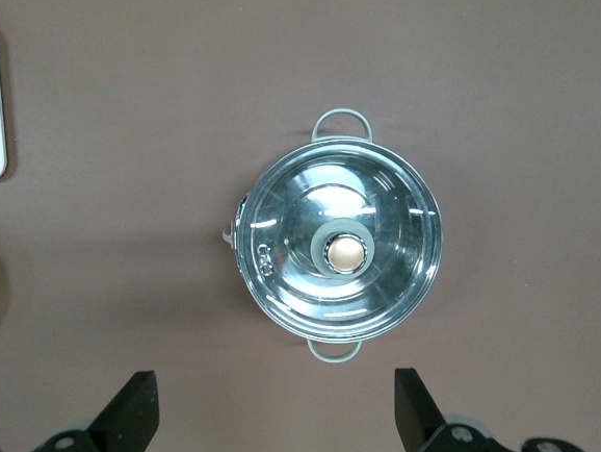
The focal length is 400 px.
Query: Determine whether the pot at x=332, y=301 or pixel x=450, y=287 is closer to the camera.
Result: The pot at x=332, y=301.
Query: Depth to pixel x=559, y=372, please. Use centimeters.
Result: 63.8 centimeters.
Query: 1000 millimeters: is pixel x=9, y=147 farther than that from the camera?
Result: Nope.
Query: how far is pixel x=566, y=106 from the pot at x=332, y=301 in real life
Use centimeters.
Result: 44.7 centimeters.
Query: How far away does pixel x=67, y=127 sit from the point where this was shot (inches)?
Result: 22.5 inches.
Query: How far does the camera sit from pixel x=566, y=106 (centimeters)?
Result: 58.5 centimeters.
